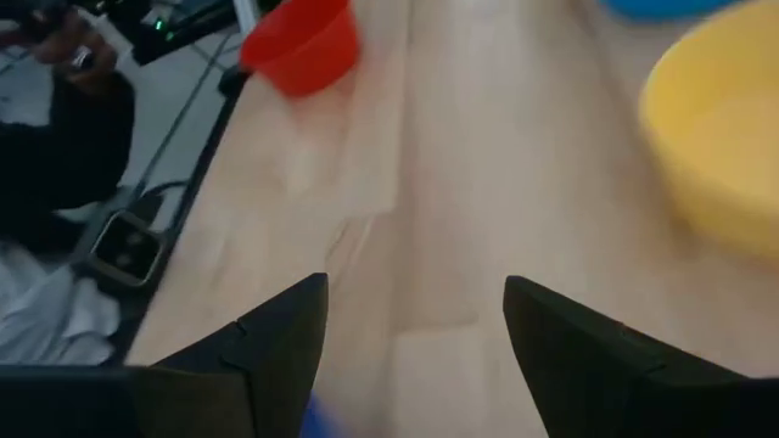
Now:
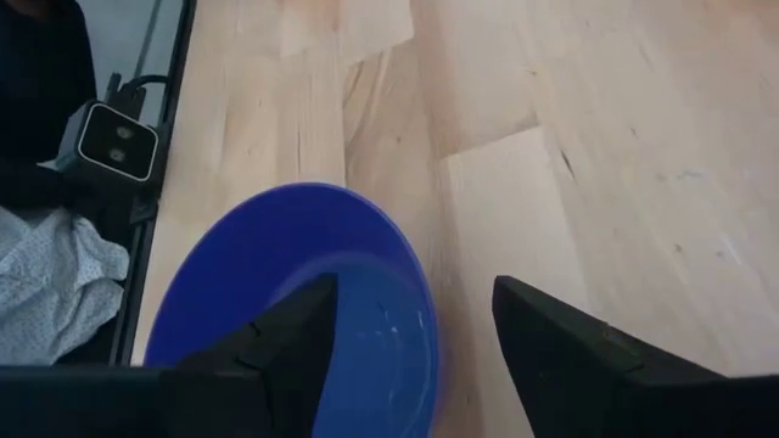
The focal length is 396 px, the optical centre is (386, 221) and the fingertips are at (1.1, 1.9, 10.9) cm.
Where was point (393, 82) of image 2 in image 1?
[371, 247]
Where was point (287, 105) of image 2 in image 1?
[281, 240]
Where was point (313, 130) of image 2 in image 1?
[297, 272]
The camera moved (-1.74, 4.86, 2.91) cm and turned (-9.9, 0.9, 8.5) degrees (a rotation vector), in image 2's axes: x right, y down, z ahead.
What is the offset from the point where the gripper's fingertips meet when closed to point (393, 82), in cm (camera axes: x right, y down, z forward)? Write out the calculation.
Match in image 1: (371, 247)
Lens distortion: small
Corrected for the turn = (371, 247) rotated by (9.9, -0.9, -8.5) degrees = (364, 181)
Parallax in y = 181 − 82 = 99 px
Pixels from centre = 181 − 221 = -40 px
Depth = (focal length × move down − pixels from centre × move ahead) ÷ parallax = (396 × 4.86 − (-40) × 2.91) ÷ 99 = (1924.56 − (-116.4)) ÷ 99 = 2040.96 ÷ 99 = 20.6 cm
Right of the camera = (x − centre x) × depth ÷ focal length = (393 − 386) × 20.6 ÷ 396 = 0.4 cm
Down from the camera = (y − centre y) × depth ÷ focal length = (82 − 221) × 20.6 ÷ 396 = -7.2 cm
Offset = (right, down, depth) − fingertips = (0.4, -7.2, 20.6) − (1.1, 1.9, 10.9) = (-0.7, -9.1, 9.7) cm
Between the fingers? no
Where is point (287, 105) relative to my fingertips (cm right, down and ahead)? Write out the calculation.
Match in image 1: (281, 240)
Lens distortion: small
Corrected for the turn = (281, 240) rotated by (9.9, -0.9, -8.5) degrees = (273, 187)
Parallax in y = 187 − 105 = 82 px
Pixels from centre = 187 − 221 = -34 px
Depth = (focal length × move down − pixels from centre × move ahead) ÷ parallax = (396 × 4.86 − (-34) × 2.91) ÷ 82 = (1924.56 − (-98.94)) ÷ 82 = 2023.5 ÷ 82 = 24.7 cm
Right of the camera = (x − centre x) × depth ÷ focal length = (287 − 386) × 24.7 ÷ 396 = -6.2 cm
Down from the camera = (y − centre y) × depth ÷ focal length = (105 − 221) × 24.7 ÷ 396 = -7.2 cm
Offset = (right, down, depth) − fingertips = (-6.2, -7.2, 24.7) − (1.1, 1.9, 10.9) = (-7.3, -9.1, 13.8) cm
Between the fingers? no
